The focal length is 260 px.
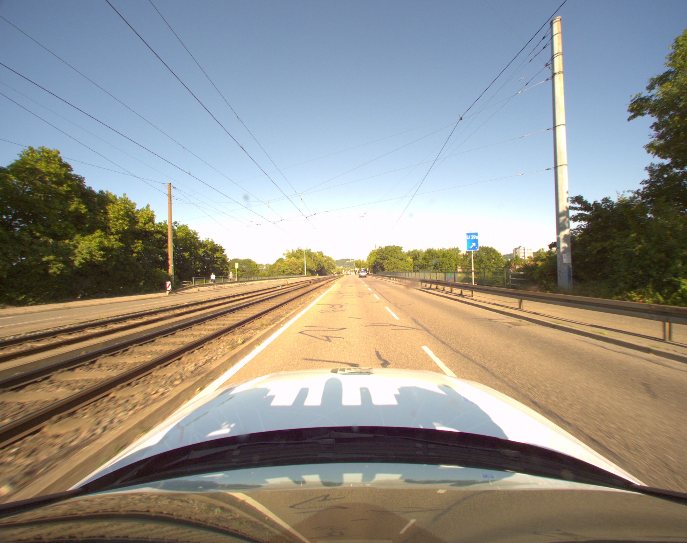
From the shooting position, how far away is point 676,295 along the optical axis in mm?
7519

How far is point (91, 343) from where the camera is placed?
5.28 m

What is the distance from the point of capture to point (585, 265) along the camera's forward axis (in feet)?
40.5

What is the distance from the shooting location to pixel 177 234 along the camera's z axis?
33193 mm

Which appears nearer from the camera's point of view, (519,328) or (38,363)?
(38,363)

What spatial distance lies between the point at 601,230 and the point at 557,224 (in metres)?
1.69

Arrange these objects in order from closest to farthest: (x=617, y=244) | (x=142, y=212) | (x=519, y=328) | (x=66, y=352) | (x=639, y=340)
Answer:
(x=66, y=352)
(x=639, y=340)
(x=519, y=328)
(x=617, y=244)
(x=142, y=212)

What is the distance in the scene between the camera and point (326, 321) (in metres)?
7.94

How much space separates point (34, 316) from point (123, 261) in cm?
1191

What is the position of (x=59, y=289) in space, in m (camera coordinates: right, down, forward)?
(-19.90, 1.36, 17.74)

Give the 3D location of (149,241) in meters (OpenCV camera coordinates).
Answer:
(-23.10, -3.22, 29.82)

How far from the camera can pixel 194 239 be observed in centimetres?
3764

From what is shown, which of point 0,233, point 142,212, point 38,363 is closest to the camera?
point 38,363

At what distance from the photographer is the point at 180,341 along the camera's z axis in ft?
19.1

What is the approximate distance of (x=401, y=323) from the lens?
7570 millimetres

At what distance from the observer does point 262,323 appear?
22.7ft

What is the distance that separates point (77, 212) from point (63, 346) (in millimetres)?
21499

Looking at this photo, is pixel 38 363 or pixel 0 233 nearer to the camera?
pixel 38 363

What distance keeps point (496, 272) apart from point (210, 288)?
30879 millimetres

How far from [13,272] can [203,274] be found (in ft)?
80.6

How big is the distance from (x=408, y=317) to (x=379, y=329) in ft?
6.71

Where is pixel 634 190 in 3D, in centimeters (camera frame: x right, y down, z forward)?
(1216, -333, 1091)

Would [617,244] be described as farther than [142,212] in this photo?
No
